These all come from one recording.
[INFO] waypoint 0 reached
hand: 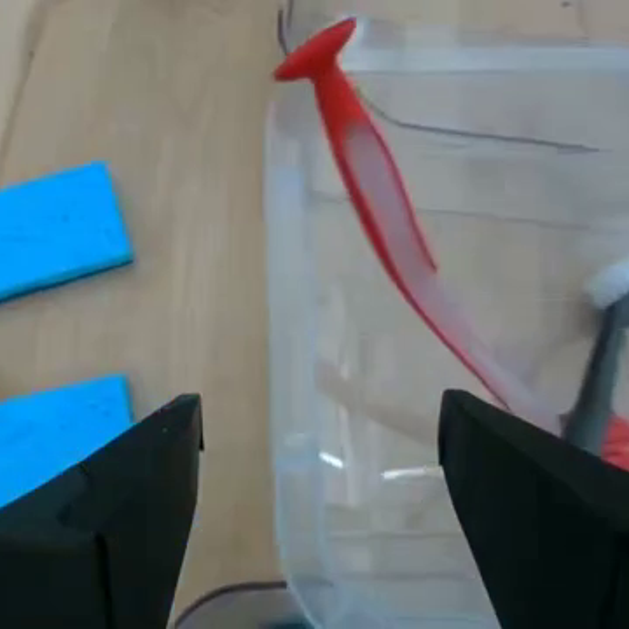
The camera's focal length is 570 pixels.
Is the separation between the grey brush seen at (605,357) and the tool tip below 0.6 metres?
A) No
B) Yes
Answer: B) Yes
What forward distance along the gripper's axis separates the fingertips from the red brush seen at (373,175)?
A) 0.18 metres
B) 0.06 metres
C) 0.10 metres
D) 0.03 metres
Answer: C) 0.10 metres
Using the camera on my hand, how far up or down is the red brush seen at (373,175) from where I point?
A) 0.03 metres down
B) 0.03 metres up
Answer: B) 0.03 metres up
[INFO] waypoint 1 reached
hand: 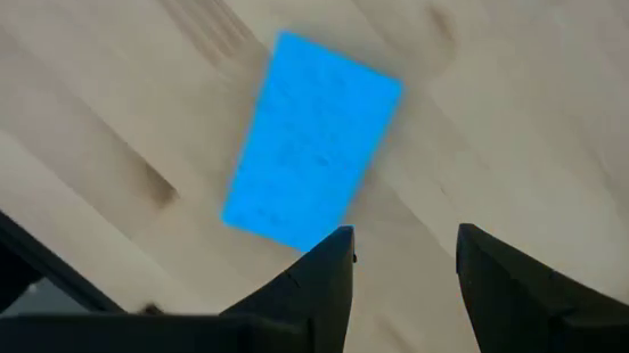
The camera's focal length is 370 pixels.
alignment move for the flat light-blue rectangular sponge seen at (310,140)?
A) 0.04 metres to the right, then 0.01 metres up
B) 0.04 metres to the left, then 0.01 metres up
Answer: B) 0.04 metres to the left, then 0.01 metres up
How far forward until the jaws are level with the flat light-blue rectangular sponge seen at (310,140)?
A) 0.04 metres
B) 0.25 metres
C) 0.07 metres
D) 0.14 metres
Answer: C) 0.07 metres
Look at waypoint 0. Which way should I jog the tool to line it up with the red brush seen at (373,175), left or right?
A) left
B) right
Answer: B) right
